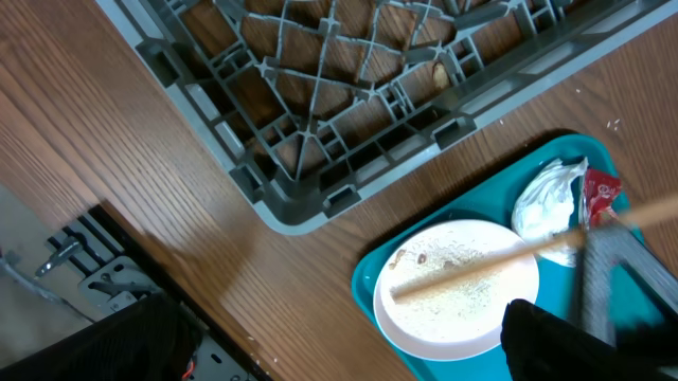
What is the projected distance from the fingertips to the grey lattice rack seen at (298, 200) along the approach direction, in centimeters?
18.9
I need to center on the grey lattice rack seen at (298, 200). Shift left or right?
left
How far does the TCP still need to travel forward to reach the level of the red sauce packet seen at (601, 185), in centimeters?
23.5
how much further forward from fingertips to the white plate seen at (483, 236)
[centimeters]
24.3
Give me the side offset to the white plate seen at (483, 236), measured from the fingertips. [centimeters] Use signs: + is right.
+15.6
left/right distance from the fingertips to the red sauce packet seen at (601, 185)
[centimeters] Count right as positive.
+25.8
